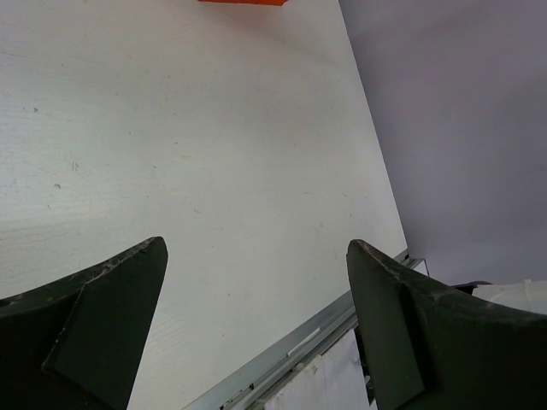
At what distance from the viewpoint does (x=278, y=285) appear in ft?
1.259

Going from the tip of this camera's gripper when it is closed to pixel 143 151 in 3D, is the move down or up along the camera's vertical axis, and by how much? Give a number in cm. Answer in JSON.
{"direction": "up", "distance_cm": 6.6}

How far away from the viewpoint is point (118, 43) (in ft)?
0.963

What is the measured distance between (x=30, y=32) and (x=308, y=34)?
0.468m

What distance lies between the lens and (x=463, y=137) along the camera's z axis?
70.6 cm

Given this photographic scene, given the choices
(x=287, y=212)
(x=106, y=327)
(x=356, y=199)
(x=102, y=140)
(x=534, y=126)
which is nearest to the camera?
(x=106, y=327)

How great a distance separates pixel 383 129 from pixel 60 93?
0.708 metres

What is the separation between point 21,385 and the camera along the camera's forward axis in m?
0.067

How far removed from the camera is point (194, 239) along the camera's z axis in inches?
12.22

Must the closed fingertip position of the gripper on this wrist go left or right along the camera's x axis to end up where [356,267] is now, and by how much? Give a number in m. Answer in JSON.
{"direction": "right", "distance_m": 0.041}

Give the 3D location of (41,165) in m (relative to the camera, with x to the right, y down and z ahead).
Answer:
(-0.154, -0.029, 0.227)

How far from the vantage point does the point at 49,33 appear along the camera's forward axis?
249 mm

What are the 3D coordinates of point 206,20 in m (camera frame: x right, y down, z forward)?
(-0.071, -0.220, 0.391)

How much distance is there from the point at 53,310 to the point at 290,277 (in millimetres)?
344

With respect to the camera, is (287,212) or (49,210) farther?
(287,212)

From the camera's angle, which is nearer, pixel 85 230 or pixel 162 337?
pixel 85 230

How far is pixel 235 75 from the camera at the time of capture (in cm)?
41.0

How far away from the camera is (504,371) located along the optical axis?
0.054 metres

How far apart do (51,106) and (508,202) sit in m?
0.782

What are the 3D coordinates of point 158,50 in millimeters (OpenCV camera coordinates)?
(-106, -154, 326)

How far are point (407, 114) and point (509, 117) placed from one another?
19.5 centimetres

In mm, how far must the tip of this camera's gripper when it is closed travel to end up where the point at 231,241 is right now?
198

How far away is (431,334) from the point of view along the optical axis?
0.072 metres

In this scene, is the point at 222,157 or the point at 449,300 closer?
the point at 449,300

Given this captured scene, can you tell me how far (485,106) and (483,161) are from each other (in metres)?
0.112

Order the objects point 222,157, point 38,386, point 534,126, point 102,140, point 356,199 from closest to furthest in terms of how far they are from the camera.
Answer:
point 38,386
point 102,140
point 222,157
point 356,199
point 534,126

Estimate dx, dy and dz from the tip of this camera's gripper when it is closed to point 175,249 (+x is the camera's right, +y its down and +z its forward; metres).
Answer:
(-0.074, 0.019, 0.143)
